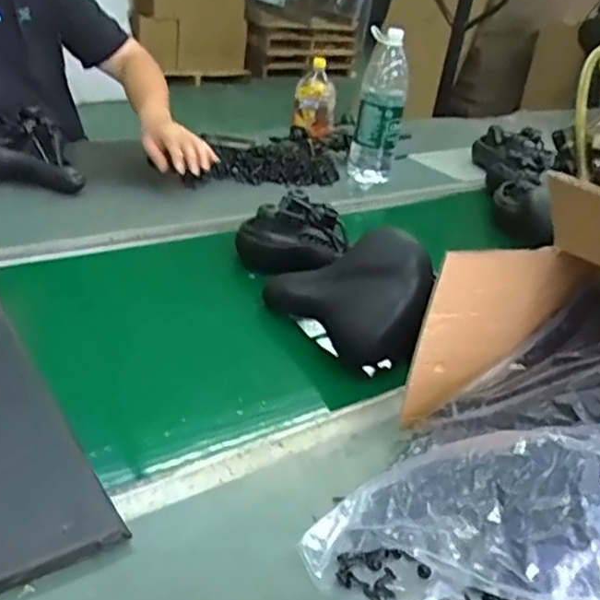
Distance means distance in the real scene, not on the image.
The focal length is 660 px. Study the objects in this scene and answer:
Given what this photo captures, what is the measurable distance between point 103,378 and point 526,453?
0.711m

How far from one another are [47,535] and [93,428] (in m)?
0.495

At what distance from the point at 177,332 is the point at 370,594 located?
1.842ft

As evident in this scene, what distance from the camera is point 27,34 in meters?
1.381

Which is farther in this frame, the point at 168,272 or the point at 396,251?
the point at 168,272

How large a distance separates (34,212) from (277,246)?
0.479 metres

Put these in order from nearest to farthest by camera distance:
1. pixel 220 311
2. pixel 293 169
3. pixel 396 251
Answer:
pixel 396 251 < pixel 220 311 < pixel 293 169

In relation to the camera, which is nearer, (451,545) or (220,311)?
(451,545)

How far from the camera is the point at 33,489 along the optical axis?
59.4cm

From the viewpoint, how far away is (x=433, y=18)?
106.05 inches

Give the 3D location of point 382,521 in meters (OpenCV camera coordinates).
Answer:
(0.067, 0.179, 0.537)

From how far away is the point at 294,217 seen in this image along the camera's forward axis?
1.077 meters

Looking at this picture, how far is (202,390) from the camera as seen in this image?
1019mm

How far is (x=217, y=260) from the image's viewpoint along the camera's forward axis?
102.2 cm

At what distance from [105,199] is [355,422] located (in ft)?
2.500

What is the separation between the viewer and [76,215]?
1234mm

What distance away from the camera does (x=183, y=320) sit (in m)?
1.026

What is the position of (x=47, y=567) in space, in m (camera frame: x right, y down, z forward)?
(-0.204, 0.216, 0.536)

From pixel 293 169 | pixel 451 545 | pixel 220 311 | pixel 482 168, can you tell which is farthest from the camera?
pixel 482 168

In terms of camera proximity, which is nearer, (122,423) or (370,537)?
(370,537)

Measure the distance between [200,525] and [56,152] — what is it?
0.882 metres

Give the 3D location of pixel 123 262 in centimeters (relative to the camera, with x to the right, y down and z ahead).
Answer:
(-27.4, -5.9, 102.6)

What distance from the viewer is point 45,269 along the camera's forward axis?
3.337 ft
